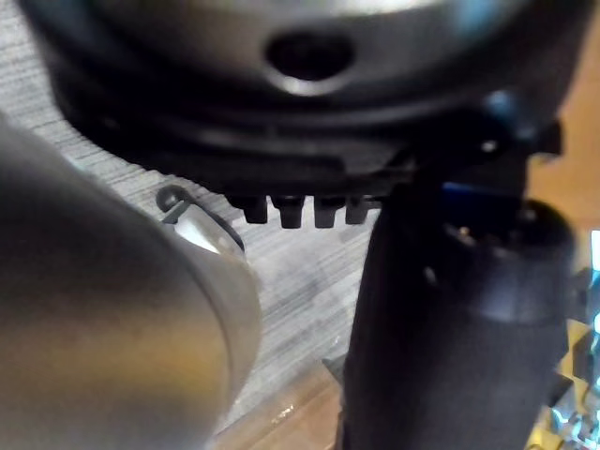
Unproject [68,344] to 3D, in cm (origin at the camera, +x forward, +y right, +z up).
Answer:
(6.1, -5.3, -2.3)

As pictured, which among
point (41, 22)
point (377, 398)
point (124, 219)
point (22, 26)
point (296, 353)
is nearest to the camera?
point (41, 22)

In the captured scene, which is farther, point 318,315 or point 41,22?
point 318,315

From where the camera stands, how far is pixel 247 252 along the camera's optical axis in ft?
2.141

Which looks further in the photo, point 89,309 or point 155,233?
point 155,233

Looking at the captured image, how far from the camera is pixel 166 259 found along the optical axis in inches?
3.67

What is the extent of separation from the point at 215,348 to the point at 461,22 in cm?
11.9

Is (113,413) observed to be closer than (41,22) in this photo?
No

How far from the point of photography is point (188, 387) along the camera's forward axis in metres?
0.094

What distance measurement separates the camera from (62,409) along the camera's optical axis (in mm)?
57

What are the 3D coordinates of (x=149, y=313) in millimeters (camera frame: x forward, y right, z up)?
(82, -48, -21)

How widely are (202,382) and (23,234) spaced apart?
73 millimetres

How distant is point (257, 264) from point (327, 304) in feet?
0.806

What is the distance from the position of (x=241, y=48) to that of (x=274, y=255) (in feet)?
2.145

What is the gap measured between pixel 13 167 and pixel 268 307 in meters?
0.681

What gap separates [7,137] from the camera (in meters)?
0.070

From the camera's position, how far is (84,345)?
0.064 m

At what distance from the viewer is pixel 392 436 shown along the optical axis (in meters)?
0.059

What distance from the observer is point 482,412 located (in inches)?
1.92

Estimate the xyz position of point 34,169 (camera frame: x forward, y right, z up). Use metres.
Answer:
(0.067, -0.068, 0.017)

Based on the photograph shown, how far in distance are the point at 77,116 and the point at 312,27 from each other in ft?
0.149

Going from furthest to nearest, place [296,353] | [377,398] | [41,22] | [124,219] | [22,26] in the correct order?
[296,353] > [22,26] > [124,219] > [377,398] > [41,22]

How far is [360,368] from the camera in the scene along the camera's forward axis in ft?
0.212
